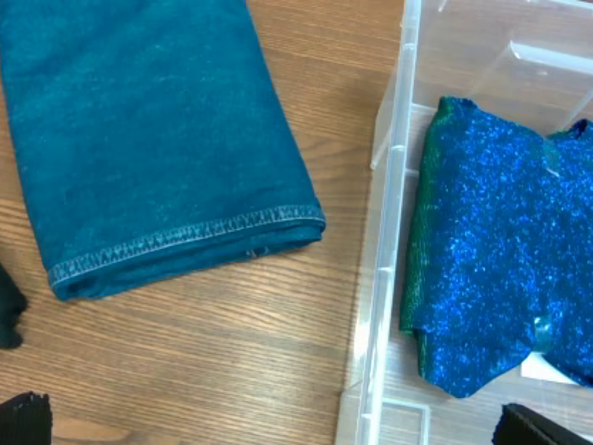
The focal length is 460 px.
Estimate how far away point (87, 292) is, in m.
0.35
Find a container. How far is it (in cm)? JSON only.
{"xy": [558, 61], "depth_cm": 36.7}
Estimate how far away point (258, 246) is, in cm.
35.6
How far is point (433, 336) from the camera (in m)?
0.34
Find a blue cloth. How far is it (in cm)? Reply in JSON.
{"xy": [169, 194], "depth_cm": 34.3}
